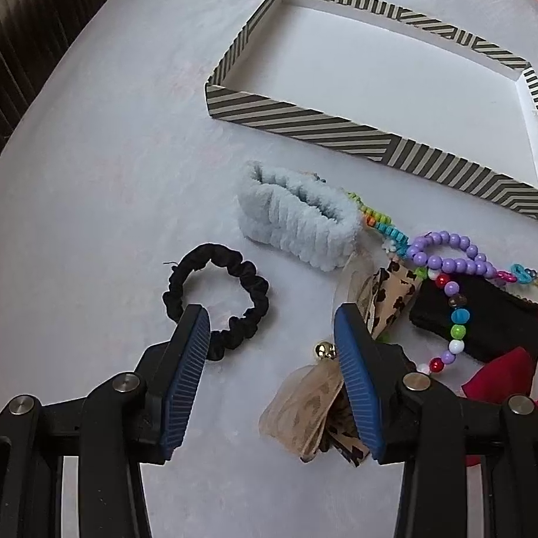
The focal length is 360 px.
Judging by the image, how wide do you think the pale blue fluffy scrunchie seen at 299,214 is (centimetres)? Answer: 5.1 cm
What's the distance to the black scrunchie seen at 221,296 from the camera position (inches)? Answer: 8.7 in
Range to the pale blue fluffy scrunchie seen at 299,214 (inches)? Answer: 8.0 in
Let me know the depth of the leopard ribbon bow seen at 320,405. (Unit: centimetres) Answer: 16.6 cm
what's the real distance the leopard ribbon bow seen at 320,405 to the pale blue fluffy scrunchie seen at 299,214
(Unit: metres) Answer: 0.105 m
